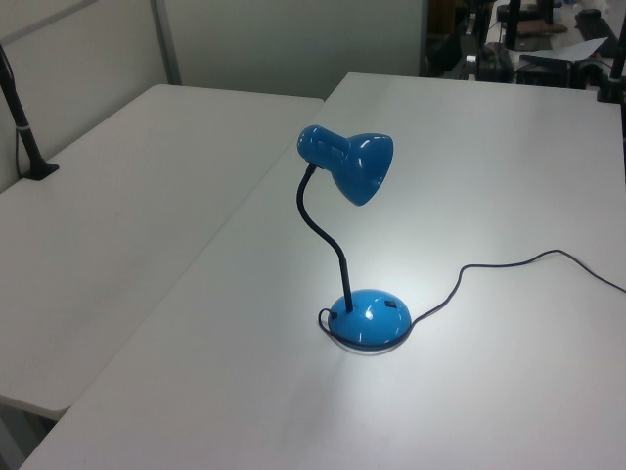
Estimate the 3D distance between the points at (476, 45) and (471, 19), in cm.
4.2
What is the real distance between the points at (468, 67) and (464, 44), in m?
0.063
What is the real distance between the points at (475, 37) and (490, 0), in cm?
5.9
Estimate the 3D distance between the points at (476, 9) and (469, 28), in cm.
3.1
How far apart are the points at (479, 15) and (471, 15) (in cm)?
1.2
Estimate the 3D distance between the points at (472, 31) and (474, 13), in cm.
2.9
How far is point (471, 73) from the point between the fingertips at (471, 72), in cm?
0.7
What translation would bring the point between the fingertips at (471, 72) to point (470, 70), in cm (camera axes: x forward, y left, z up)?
-1.5, 0.6, -0.1
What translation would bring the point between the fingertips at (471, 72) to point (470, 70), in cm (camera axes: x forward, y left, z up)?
-1.6, 0.6, 0.1
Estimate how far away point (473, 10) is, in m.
0.946
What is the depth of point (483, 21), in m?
0.967
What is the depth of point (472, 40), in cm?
95.5
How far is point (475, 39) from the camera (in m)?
0.952
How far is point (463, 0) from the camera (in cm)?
94.9
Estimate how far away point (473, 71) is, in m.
1.031
